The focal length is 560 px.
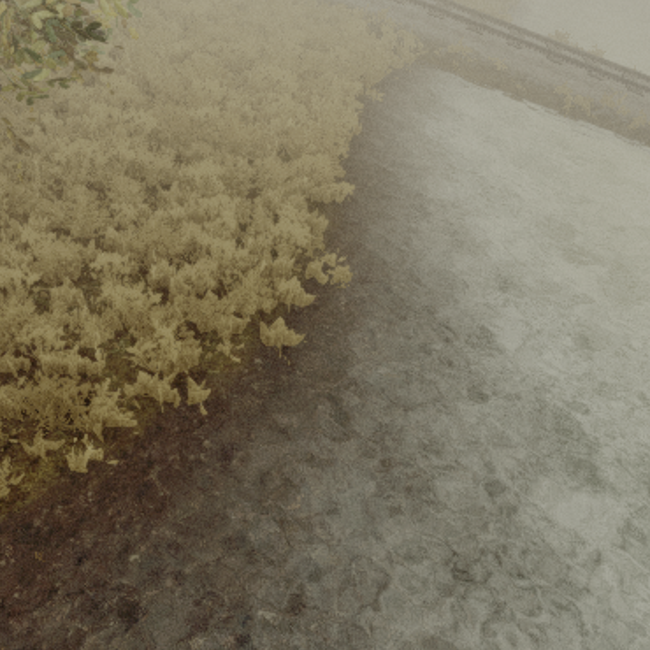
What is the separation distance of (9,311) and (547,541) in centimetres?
619

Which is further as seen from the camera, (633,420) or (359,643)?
(633,420)

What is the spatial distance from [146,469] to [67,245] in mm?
2934

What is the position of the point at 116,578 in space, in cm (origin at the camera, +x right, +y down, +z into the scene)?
(-171, 209, 504)

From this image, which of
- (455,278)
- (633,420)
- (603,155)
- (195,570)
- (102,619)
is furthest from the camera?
(603,155)

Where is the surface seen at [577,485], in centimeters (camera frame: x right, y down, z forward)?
(310, 194, 684)

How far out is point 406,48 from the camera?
16227 mm

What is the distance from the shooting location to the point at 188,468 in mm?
5823

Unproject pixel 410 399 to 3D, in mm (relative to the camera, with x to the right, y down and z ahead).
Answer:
(1093, 912, 7097)

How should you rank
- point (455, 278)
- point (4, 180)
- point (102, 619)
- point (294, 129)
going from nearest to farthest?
point (102, 619) < point (4, 180) < point (455, 278) < point (294, 129)

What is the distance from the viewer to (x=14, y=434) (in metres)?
5.66

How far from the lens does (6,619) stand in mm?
4694

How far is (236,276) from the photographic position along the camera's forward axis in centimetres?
711

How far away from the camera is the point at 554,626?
18.4 ft

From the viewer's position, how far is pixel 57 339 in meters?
6.49

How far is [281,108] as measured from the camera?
36.7 ft

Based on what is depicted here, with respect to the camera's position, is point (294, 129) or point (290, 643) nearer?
point (290, 643)

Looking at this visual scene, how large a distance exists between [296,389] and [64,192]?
428 centimetres

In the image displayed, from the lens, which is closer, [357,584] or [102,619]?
[102,619]

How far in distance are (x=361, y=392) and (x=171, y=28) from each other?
10340mm

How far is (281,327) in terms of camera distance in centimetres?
694
